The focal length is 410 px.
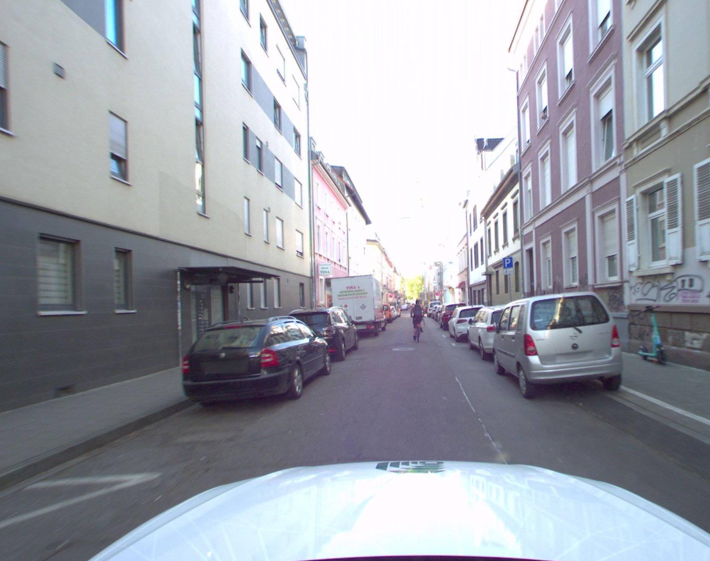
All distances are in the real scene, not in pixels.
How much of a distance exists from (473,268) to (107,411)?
3485cm

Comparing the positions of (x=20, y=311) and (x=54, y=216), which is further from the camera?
(x=54, y=216)

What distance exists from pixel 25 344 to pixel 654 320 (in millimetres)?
11697

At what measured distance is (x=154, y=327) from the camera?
35.1 ft

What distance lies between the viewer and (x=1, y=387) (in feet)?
22.9

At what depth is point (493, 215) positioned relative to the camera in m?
28.2

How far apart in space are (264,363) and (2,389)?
3975 mm

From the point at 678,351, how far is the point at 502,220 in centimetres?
1831

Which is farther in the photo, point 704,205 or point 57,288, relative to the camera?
point 57,288

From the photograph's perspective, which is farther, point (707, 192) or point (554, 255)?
point (554, 255)

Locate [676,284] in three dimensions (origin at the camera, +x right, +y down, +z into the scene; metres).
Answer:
(6.72, 0.07, 7.89)

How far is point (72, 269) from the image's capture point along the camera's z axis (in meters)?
8.64

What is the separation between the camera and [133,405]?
708 cm

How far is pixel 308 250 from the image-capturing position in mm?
25759

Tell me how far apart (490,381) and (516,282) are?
51.1 feet

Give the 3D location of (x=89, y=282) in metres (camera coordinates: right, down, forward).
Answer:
(-5.08, 0.07, 8.79)

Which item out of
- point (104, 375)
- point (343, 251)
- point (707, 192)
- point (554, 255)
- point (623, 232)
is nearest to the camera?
point (707, 192)

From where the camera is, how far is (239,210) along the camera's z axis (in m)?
16.2

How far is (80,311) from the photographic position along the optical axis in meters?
8.58

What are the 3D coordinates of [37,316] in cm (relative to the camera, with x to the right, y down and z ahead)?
(-527, 63, 768)

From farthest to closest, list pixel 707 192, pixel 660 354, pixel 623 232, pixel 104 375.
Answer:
1. pixel 623 232
2. pixel 104 375
3. pixel 660 354
4. pixel 707 192

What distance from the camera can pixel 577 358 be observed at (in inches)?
240

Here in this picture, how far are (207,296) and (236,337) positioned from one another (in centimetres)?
702
